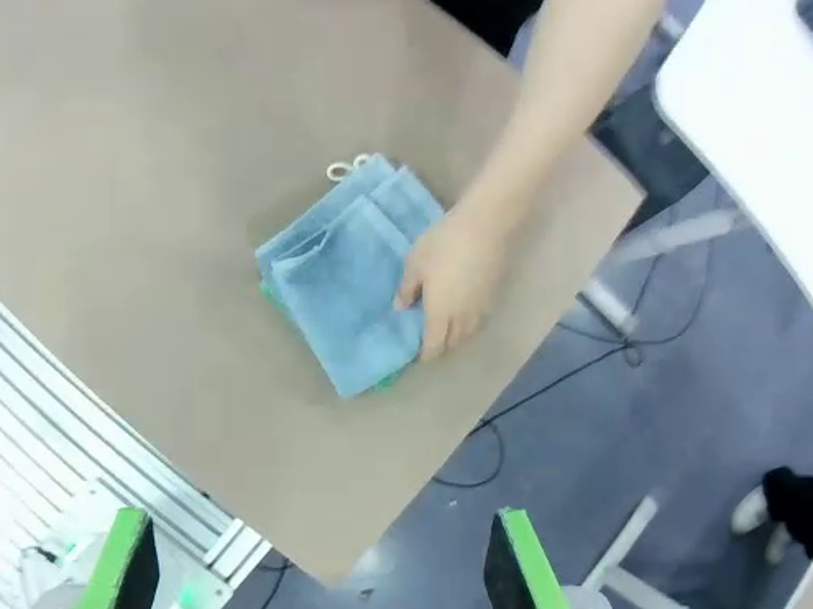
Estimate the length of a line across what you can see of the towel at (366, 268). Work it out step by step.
Actual size ≈ 17.5 cm
Edges: (318, 203), (420, 342)
Size in the image = sqrt((420 - 318)^2 + (342 - 203)^2) = 172 px
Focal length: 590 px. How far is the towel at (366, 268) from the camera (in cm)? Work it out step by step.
Depth = focal length * actual size / size in the image = 590 * 17.5 / 172 = 60.0 cm
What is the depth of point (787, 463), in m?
1.628
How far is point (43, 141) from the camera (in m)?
0.601
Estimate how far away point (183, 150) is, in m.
0.612
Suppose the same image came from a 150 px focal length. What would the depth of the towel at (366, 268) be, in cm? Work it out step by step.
Depth = focal length * actual size / size in the image = 150 * 17.5 / 172 = 15.3 cm
